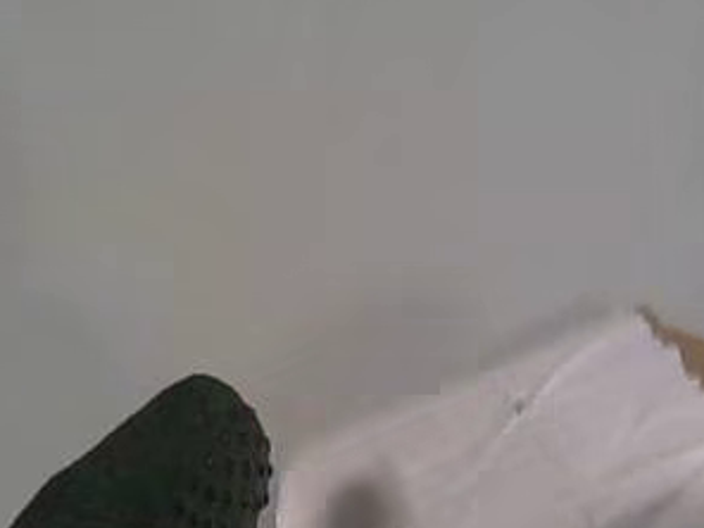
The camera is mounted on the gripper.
checking depth order, pixel [541, 417] or pixel [103, 469] nearer the camera?
[1] pixel [541, 417]
[2] pixel [103, 469]
Answer: [2]
What depth would a depth sensor at the camera report for pixel [443, 431]?
[1] 141 mm
[2] 82 mm
Answer: [1]
What depth would a depth sensor at the camera report for pixel [681, 405]?
[1] 400 mm
[2] 196 mm
[3] 280 mm
[4] 137 mm
Answer: [4]
Distance between pixel [541, 417] and pixel [464, 403] please
[1] 24 mm
[2] 50 mm
[3] 12 mm
Answer: [3]
I want the one farther from the camera, pixel [464, 403] or pixel [162, 495].
[1] pixel [464, 403]
[2] pixel [162, 495]
Answer: [1]
How far into the scene is pixel [624, 476], counting from the camera?
[1] 188 mm
[2] 130 mm
[3] 89 mm
Answer: [2]
